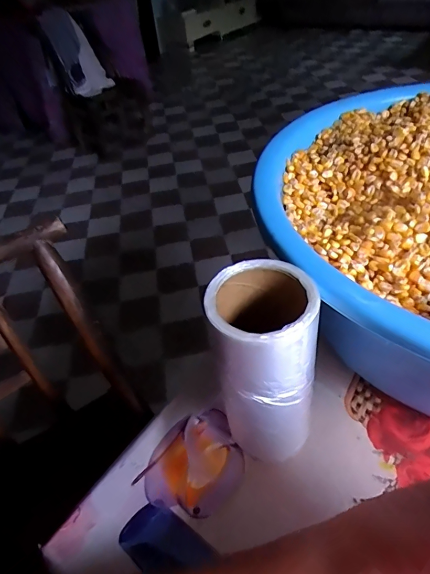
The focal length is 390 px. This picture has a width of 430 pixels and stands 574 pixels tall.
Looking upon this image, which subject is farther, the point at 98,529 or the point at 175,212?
the point at 175,212

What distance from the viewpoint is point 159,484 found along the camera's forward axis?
13.61 inches

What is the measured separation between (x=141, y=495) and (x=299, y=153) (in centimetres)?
38.0

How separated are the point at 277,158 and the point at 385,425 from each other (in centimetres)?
28.8

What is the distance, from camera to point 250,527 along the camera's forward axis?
0.322 metres

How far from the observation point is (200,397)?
15.41 inches

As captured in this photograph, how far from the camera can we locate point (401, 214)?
336mm

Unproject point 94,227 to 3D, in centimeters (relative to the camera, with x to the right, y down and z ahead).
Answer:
(-52.3, -25.5, 169.4)

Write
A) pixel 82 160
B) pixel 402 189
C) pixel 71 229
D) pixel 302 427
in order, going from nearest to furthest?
pixel 302 427 < pixel 402 189 < pixel 71 229 < pixel 82 160

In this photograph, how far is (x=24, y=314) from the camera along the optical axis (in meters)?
1.279

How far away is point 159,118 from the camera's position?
8.907 feet

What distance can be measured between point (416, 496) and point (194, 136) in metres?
2.353

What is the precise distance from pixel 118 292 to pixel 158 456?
1.035 metres

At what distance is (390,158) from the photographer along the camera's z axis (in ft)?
1.287

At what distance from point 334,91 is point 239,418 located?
18.46 inches

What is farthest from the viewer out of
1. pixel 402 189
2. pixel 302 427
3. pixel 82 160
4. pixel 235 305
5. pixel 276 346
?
pixel 82 160

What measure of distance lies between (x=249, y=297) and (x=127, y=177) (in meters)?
1.961

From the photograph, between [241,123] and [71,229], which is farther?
[241,123]

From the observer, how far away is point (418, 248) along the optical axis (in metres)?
0.322

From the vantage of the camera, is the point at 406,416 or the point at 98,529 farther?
the point at 406,416

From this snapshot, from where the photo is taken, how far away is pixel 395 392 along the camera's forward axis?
37.3 cm

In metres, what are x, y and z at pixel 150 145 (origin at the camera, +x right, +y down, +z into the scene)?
(-0.374, -0.822, 2.276)

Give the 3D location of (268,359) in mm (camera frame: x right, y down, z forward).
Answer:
(34, 45, 245)
